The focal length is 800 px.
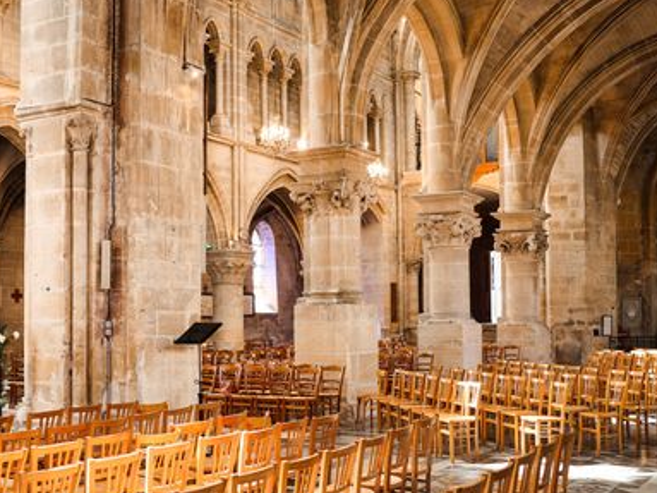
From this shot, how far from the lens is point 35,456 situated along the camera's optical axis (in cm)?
437

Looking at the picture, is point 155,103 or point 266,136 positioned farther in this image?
point 266,136

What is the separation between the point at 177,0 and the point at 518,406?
21.5ft

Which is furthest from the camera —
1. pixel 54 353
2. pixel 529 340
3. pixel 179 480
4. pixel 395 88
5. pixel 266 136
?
pixel 395 88

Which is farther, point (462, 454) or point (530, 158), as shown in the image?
point (530, 158)

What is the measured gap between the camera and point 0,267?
22242mm

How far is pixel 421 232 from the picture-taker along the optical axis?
17.2 meters

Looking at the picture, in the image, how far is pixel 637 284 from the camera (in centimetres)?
2878

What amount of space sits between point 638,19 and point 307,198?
11556mm

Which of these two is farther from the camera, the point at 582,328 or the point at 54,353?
the point at 582,328

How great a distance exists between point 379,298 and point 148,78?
1911 cm

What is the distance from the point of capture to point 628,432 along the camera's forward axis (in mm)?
11232

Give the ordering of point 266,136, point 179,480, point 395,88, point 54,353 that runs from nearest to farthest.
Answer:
point 179,480 → point 54,353 → point 266,136 → point 395,88

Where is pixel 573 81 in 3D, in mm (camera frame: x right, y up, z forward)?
(6138, 4105, 20539)

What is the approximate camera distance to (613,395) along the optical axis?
10.6m

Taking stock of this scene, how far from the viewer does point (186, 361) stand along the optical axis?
369 inches

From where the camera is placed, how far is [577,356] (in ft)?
73.7

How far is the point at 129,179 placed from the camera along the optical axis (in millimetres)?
9052

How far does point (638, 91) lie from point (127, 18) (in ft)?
60.2

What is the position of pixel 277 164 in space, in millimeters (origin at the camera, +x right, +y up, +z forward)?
(-1533, 2423, 23963)

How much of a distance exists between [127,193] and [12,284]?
1495cm

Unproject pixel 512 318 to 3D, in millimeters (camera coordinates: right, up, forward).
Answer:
(4544, -1797, 19949)

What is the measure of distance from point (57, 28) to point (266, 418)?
5.32m
